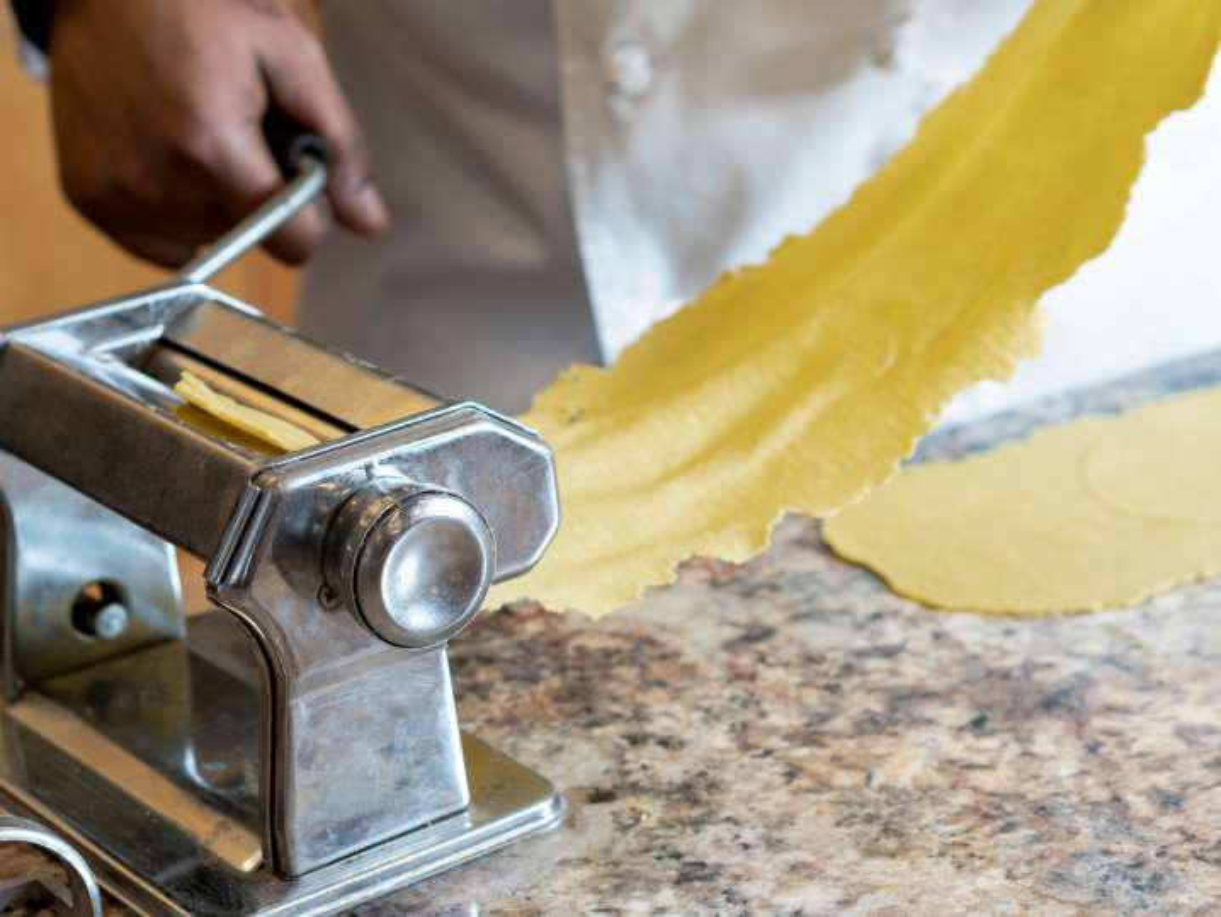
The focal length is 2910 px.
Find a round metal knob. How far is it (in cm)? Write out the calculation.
Location: (410, 562)
Opposite edges: (330, 524), (483, 598)
Size in the image = sqrt((483 - 330)**2 + (598 - 524)**2) = 170 px
Actual size ~ 5.0 cm
Depth = focal length * actual size / size in the image = 2910 * 5.0 / 170 = 85.6 cm
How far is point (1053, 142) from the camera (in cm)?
110.5
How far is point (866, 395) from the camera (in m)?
1.08
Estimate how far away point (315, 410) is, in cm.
94.1
